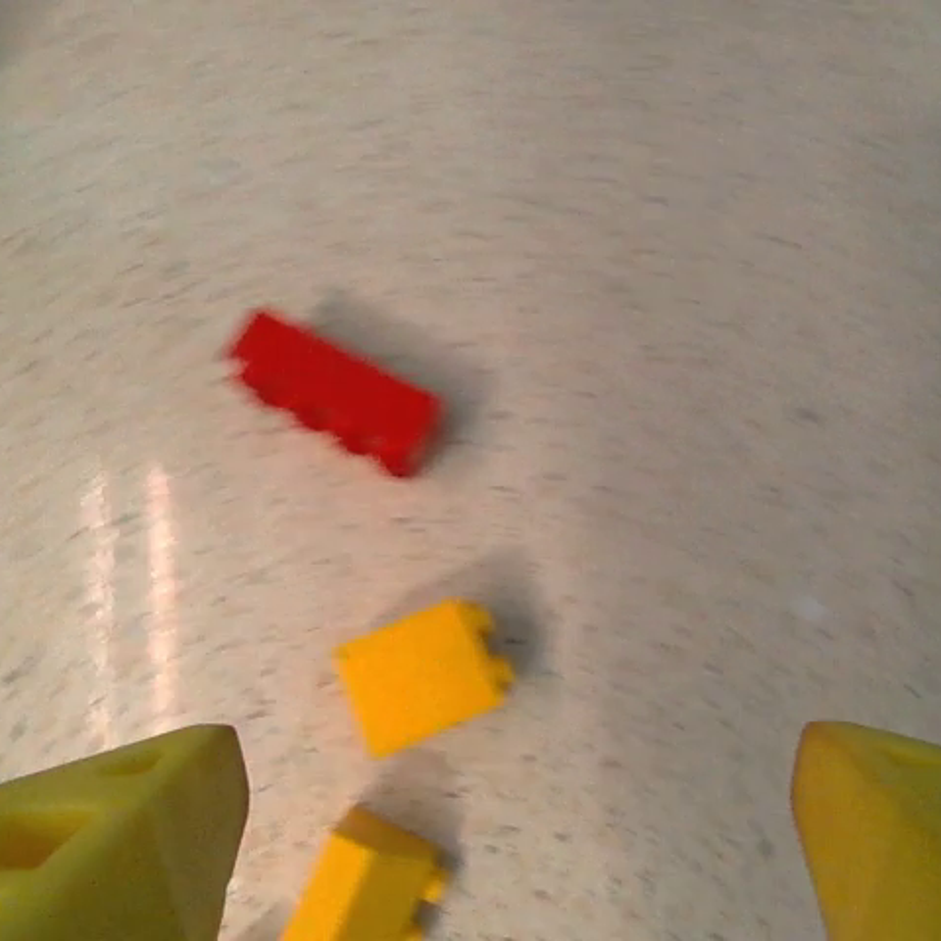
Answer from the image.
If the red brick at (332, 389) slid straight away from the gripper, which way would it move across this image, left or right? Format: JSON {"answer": "left"}
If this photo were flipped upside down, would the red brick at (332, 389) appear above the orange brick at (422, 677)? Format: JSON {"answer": "no"}
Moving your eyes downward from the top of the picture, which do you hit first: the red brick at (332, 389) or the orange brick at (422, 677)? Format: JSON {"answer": "the red brick"}
